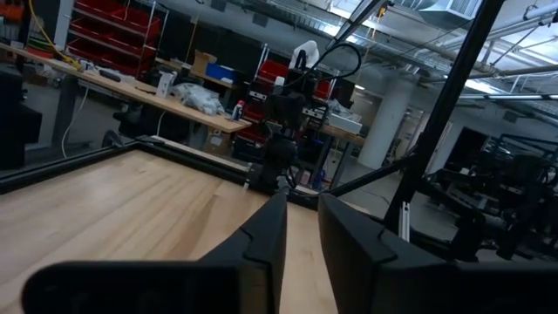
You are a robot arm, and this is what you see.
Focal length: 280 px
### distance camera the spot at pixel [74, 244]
351 millimeters

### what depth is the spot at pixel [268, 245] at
66 millimeters

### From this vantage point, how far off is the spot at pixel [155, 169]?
665 millimeters

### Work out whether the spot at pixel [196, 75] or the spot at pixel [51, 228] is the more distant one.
the spot at pixel [196, 75]

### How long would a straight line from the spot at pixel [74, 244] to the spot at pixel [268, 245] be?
393 millimeters

